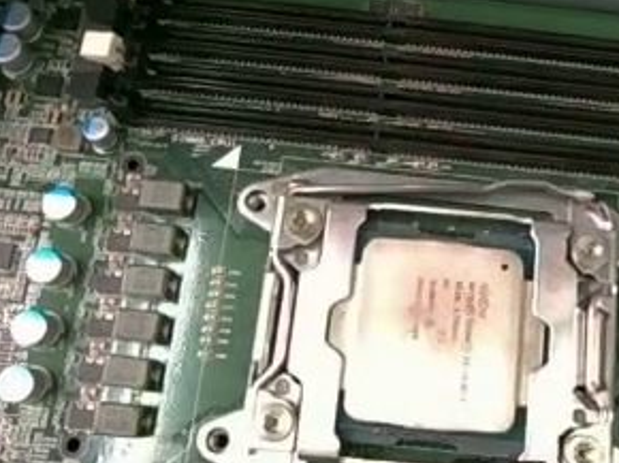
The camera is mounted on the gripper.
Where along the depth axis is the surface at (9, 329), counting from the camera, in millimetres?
Its depth is about 211 mm.
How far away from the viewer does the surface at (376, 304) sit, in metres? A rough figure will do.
Somewhere near 0.20 m.
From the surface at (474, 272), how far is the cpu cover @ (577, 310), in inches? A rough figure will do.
1 in or so.
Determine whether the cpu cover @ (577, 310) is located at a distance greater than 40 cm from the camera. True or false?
false
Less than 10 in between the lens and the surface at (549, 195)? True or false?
true
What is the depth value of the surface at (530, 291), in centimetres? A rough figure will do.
About 20 cm from the camera.
